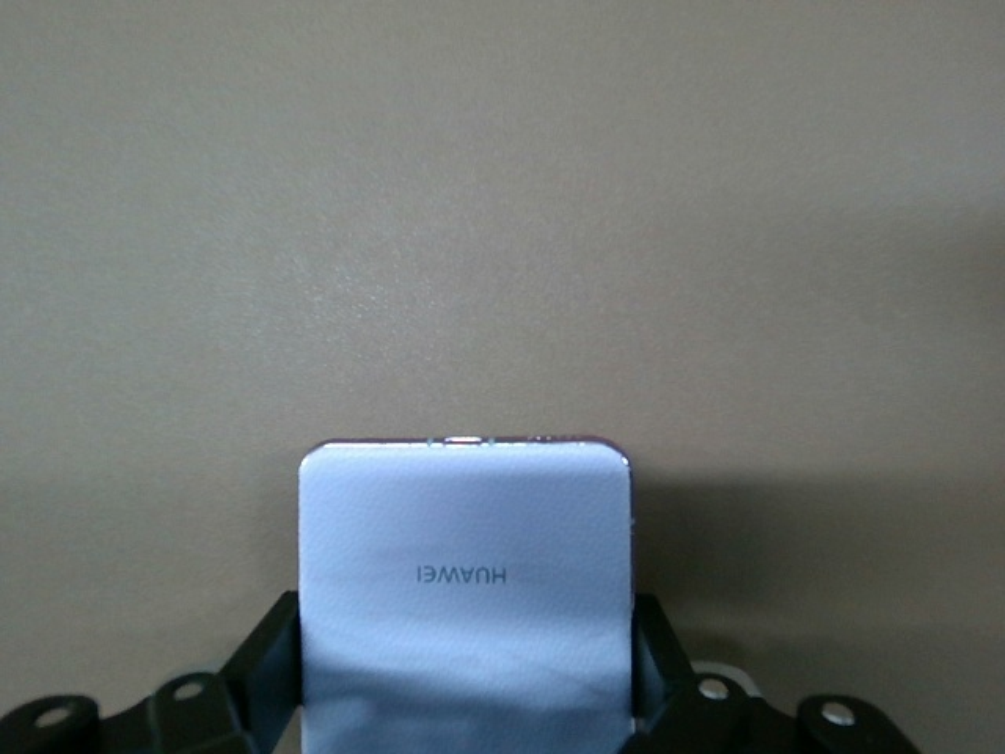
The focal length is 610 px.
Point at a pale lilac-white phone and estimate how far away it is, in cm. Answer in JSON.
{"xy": [465, 561], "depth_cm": 12.9}
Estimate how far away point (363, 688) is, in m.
0.13
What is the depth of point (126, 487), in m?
0.16
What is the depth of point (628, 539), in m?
0.13
